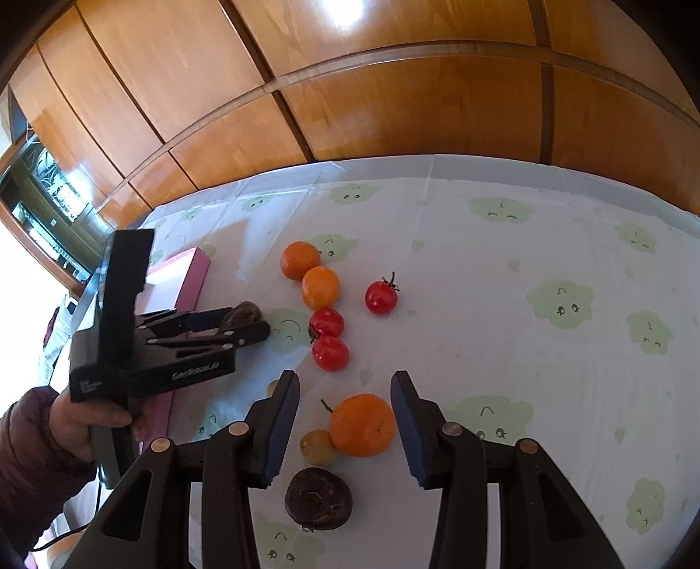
Would the red tomato at (x=331, y=354) turn out narrow enough for fingers spreading to 0.01 metres? True or false?
Answer: False.
Starting at the dark fruit at (x=317, y=500) in the picture, would you move down or up to reach the red tomato at (x=331, y=354)?
Answer: Up.
If the red tomato at (x=331, y=354) marks the destination, how far should the orange at (x=363, y=423) travel left/right, up/down and forward/back as the camera sees it?
Answer: Left: 0.020 metres, then up: 0.034 metres, then forward: 0.047 metres.
